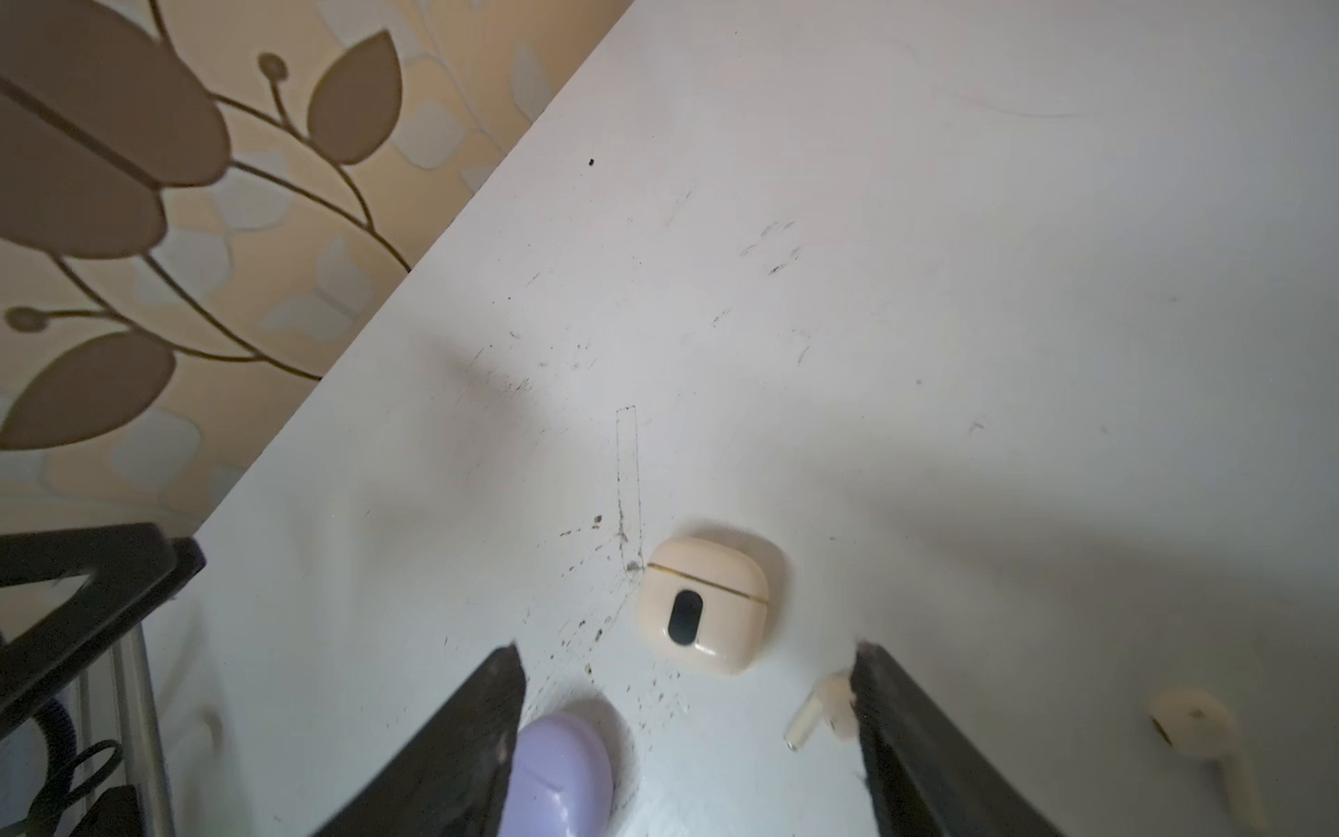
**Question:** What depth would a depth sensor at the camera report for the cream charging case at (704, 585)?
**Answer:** 0.186m

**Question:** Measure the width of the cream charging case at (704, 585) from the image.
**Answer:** 0.052m

